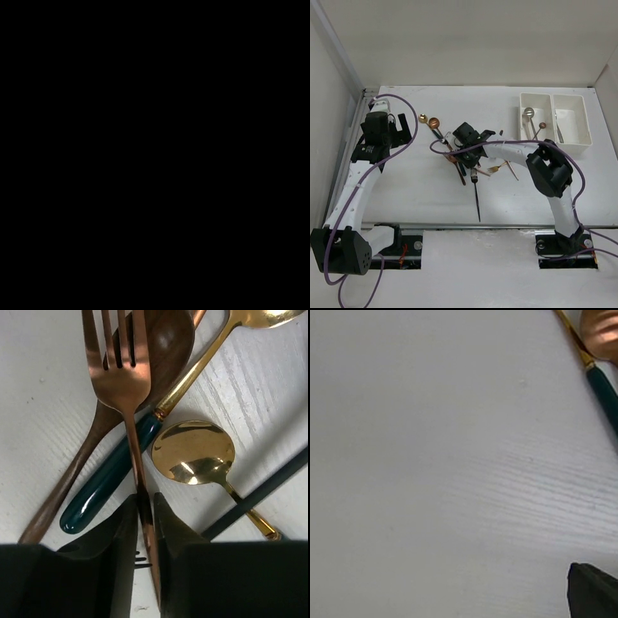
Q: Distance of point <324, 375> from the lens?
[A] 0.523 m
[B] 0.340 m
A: [B] 0.340 m
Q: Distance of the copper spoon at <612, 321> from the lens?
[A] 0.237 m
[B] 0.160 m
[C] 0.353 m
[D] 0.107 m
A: [C] 0.353 m
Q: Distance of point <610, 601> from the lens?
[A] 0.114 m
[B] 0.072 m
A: [A] 0.114 m
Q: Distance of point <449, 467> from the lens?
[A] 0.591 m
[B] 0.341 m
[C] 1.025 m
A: [B] 0.341 m
